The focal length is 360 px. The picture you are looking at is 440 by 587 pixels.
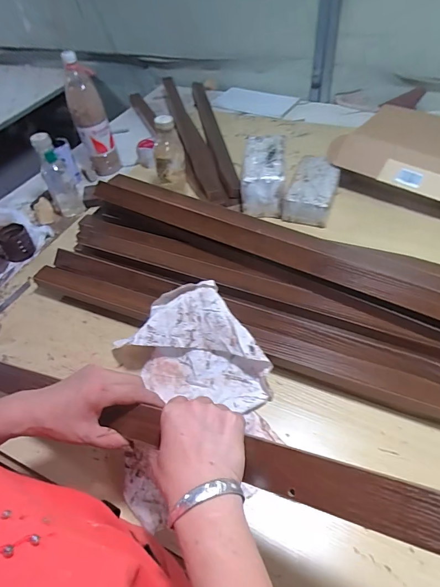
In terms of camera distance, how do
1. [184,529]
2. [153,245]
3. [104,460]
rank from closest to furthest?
[184,529] < [104,460] < [153,245]

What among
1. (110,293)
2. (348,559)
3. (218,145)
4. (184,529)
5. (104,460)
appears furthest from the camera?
(218,145)

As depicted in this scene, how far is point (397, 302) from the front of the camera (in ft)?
1.83

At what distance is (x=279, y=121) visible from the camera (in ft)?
3.79

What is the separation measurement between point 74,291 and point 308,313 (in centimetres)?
43.2

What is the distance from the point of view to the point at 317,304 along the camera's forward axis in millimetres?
619

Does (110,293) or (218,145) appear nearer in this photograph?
(110,293)

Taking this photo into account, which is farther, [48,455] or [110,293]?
[110,293]

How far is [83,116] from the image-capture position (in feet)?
3.14

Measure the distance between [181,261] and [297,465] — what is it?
1.590 ft

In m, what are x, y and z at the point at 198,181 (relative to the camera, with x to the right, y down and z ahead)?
(-0.057, -0.302, 0.974)

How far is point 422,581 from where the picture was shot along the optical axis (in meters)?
0.41

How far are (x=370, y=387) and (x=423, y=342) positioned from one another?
0.386ft

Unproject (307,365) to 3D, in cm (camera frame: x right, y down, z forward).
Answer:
(13.4, 11.0, 55.6)

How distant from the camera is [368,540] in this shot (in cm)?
43.7

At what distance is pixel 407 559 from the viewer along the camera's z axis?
42.2 cm

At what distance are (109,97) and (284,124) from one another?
102.2 cm

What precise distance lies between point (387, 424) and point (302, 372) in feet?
0.46

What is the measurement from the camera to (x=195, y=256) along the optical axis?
720 millimetres

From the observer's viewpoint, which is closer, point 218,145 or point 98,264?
point 98,264

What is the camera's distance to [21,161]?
1.88 meters

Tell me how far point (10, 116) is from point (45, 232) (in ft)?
2.35

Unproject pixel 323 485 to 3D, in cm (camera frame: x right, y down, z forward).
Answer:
(8.3, 15.5, 29.2)
